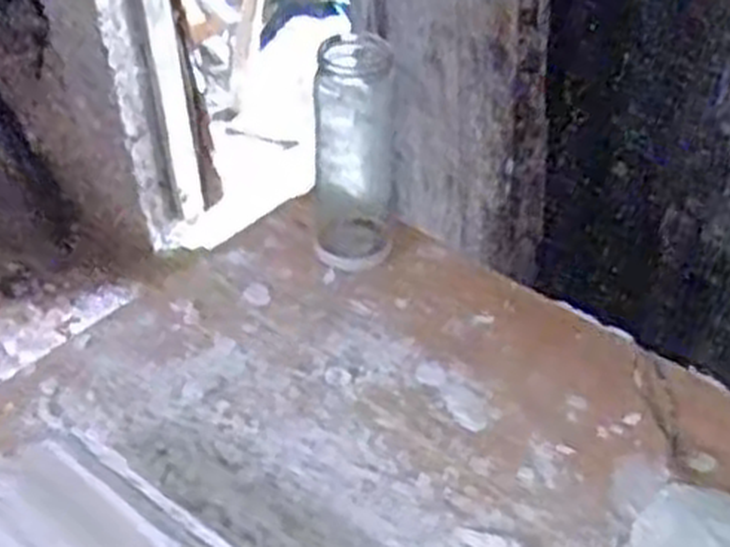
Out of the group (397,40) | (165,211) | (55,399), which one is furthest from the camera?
(165,211)

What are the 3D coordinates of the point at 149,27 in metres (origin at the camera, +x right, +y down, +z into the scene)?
(-0.370, -0.422, 1.779)

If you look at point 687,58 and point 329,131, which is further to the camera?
point 687,58

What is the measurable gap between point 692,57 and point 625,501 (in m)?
0.701

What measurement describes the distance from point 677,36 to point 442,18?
0.913 ft

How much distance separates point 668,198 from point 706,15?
8.97 inches

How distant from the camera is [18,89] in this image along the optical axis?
7.083 feet

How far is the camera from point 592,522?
2.113 ft

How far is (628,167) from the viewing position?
1.280m

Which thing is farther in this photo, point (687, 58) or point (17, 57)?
point (17, 57)

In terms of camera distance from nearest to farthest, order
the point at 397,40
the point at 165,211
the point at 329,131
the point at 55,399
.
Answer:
the point at 55,399
the point at 329,131
the point at 397,40
the point at 165,211

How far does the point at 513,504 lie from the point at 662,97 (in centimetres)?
71.7

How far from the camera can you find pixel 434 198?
1.253 meters

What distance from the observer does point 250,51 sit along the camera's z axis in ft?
7.873

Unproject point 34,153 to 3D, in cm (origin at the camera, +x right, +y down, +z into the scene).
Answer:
(-70.6, -25.6, 221.3)

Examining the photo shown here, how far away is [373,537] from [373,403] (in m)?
0.109

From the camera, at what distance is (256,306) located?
78.9 centimetres

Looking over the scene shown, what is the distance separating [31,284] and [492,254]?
1220mm

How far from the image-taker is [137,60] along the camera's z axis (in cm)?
181.2

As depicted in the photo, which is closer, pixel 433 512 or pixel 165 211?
pixel 433 512

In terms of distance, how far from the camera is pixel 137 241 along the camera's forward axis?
2.008m

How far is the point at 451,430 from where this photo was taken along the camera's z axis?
0.701 m

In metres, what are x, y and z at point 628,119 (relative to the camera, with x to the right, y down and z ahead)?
(0.316, -0.185, 1.255)
